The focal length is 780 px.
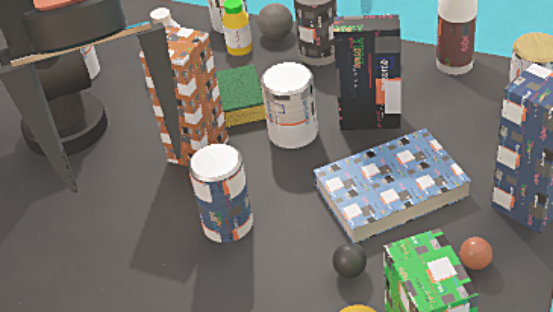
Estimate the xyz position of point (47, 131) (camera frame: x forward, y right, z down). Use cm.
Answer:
(71.3, -19.7, -2.3)

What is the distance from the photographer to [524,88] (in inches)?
35.23

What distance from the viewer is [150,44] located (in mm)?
705

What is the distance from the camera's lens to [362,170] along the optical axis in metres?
1.08

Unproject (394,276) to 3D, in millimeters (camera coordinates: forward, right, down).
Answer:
(809, 123, 124)

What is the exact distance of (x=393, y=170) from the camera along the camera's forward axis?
3.515 feet

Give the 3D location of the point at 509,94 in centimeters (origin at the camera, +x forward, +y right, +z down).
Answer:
(89.8, 27.6, -7.2)

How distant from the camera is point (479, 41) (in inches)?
102.69

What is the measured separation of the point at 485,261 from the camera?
3.112ft

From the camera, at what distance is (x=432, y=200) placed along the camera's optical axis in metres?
1.04

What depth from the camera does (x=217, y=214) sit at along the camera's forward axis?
100.9cm

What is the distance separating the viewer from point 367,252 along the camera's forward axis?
3.323 feet
